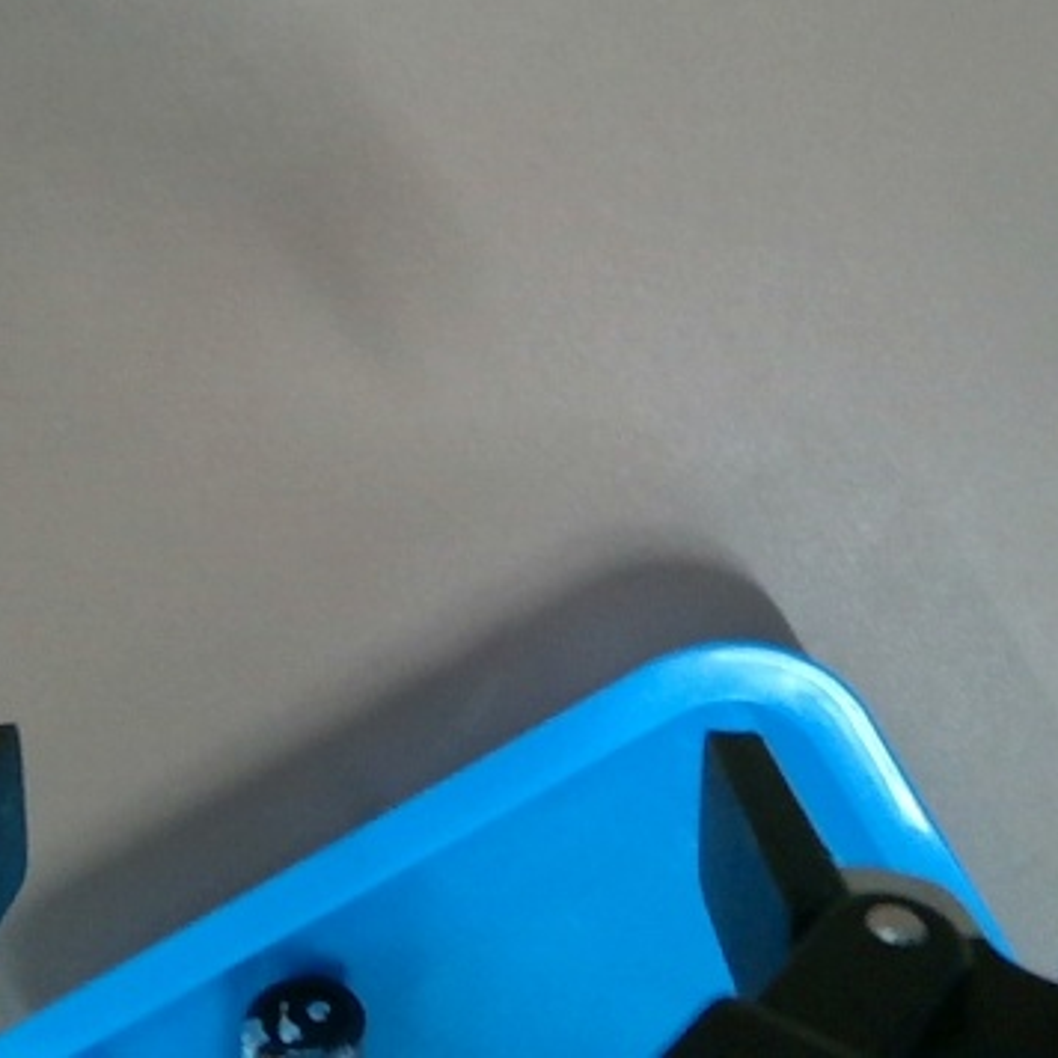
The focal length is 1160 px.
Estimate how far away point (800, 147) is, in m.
0.259
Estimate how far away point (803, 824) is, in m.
0.124
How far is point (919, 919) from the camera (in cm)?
10.3
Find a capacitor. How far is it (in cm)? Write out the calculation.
Position in the image: (301, 1017)
Opposite edges: (248, 1016), (364, 1016)
Apparent size = 364 − 248 = 116 px
Real size ≈ 2.9 cm
Distance = focal length × real size / apparent size = 1160 × 2.9 / 116 = 29.0 cm
